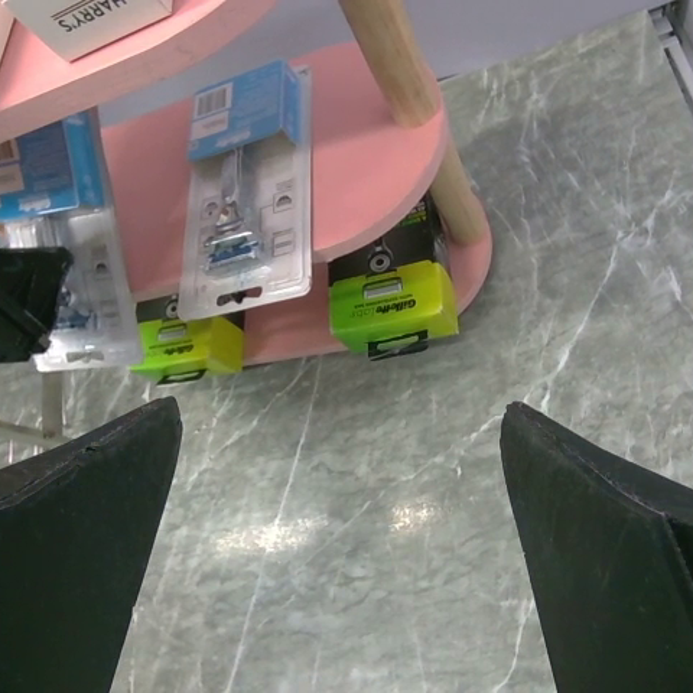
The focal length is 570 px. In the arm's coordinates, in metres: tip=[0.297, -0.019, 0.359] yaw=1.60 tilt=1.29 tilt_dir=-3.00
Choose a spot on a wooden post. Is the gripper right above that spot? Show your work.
Wooden post: pixel (381, 28)
Going straight down, the gripper lands at: (525, 525)
Gap right in the picture: about -0.010 m
Gap up in the picture: about 0.235 m
Picture right, in the arm's axes = (cos(yaw), sin(yaw)) = (cos(1.60), sin(1.60)) = (-0.029, 1.000)
Picture up, in the arm's axes = (-sin(yaw), cos(yaw)) = (-1.000, -0.029)
Move = gap right * picture right + gap up * picture up = -0.010 * (-0.029, 1.000) + 0.235 * (-1.000, -0.029) = (-0.235, -0.017) m
New position = tip + move = (0.297, -0.019) + (-0.235, -0.017) = (0.062, -0.036) m
Length of the move = sqrt((-0.235)^2 + (-0.017)^2) = 0.236 m
Lined up (within 0.02 m)? 0.236 >= 0.02, so no
